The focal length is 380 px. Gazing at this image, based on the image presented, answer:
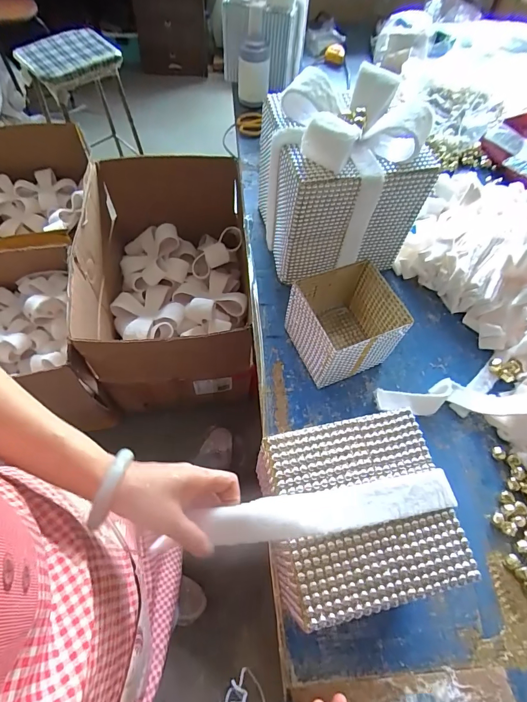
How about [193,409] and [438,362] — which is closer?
[438,362]

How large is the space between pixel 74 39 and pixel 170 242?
1.286 meters

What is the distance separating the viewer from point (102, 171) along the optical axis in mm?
1429

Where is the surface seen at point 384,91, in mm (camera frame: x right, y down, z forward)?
(254, -545, 787)

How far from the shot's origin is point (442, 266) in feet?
2.855

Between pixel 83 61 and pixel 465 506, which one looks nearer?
pixel 465 506

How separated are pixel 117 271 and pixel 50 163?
697mm

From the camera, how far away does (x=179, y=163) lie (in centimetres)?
138.7

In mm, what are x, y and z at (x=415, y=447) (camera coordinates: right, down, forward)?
(195, 124, 481)

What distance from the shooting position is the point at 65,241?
120.9 centimetres

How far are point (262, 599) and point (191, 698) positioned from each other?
1.029 ft

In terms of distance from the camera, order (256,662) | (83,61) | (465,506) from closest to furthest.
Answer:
1. (465,506)
2. (256,662)
3. (83,61)

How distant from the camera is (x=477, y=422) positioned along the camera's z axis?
0.750 metres

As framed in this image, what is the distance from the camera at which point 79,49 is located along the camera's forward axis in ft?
5.739

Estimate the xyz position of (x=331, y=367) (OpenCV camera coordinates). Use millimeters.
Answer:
(120, 29, 660)

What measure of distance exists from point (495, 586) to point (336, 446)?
413 mm

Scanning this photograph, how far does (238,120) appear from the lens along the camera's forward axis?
4.064 feet

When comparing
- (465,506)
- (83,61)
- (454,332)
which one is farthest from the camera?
(83,61)

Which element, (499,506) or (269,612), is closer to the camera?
(499,506)

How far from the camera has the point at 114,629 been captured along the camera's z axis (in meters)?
0.345

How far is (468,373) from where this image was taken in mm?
814

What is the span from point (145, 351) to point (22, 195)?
123.9 centimetres

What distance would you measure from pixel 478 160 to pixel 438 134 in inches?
7.69
